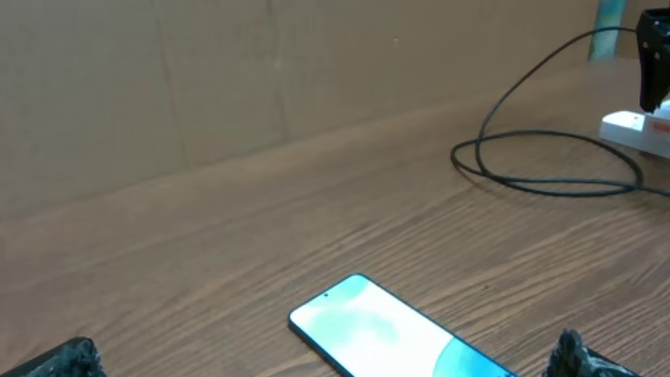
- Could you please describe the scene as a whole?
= A smartphone with a bright, pale blue and white screen lies on a brown wood-grain surface between two dark gripper tips at the bottom of the view. Farther back on the right, a thin black cable is looped near a white object and a black object. A plain tan vertical surface forms the background.
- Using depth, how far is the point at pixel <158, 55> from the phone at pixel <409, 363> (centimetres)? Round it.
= 45
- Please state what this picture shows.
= The picture shows a smartphone lying on a brown wood-grain surface, with a looped black cable farther back and dark gripper tips at the lower edge.
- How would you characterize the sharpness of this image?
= Somewhat soft and slightly blurry
